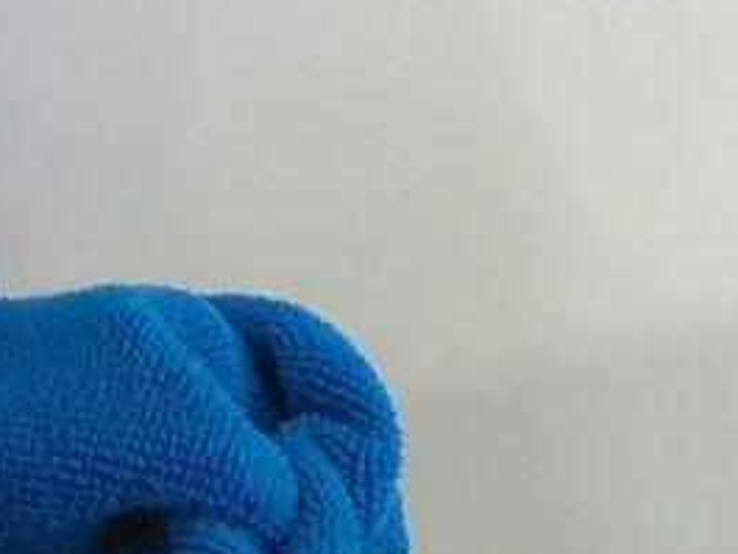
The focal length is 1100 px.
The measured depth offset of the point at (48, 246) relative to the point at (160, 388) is 215 mm.
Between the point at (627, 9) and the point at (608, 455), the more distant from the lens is the point at (608, 455).
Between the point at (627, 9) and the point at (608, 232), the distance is 78 mm.
